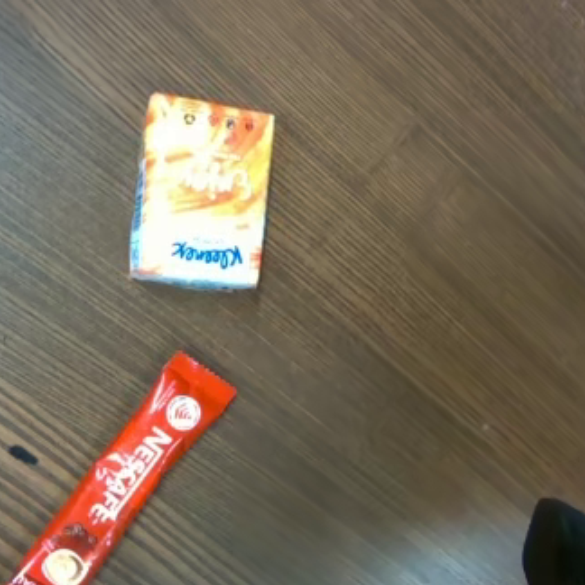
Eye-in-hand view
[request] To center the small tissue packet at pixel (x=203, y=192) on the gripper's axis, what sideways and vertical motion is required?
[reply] 1.2 cm to the left / 1.6 cm up
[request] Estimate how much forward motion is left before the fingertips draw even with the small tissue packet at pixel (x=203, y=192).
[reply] approximately 16.8 cm
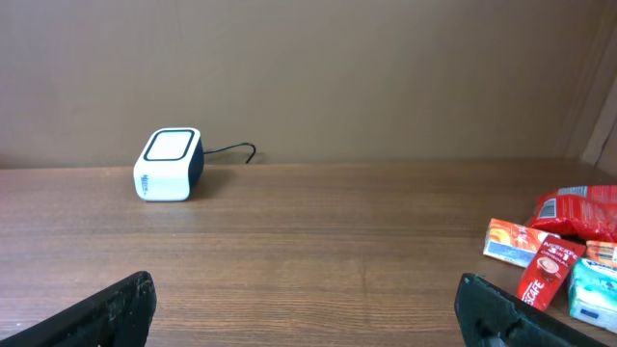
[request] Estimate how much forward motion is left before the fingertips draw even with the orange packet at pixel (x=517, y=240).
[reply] approximately 22.5 cm
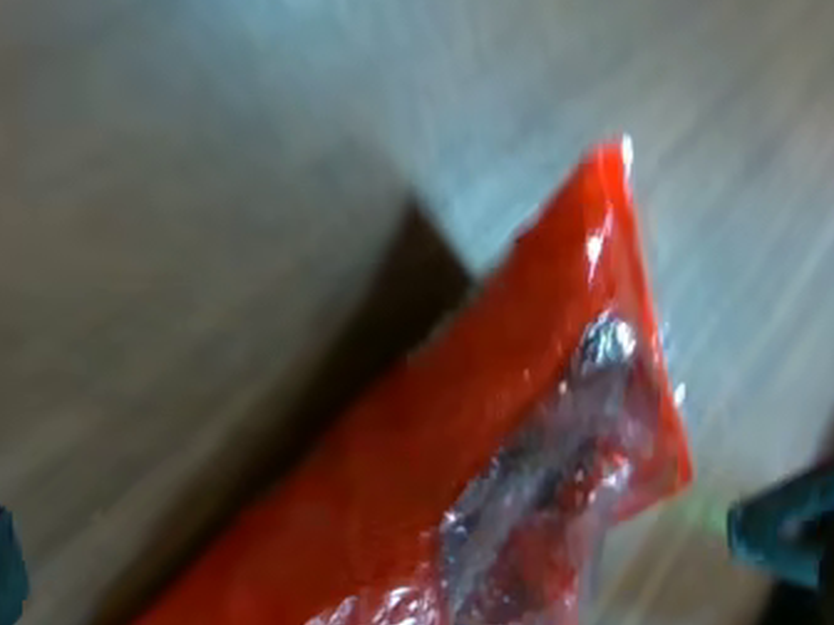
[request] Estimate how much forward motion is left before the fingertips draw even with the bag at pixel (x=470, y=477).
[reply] approximately 4.0 cm
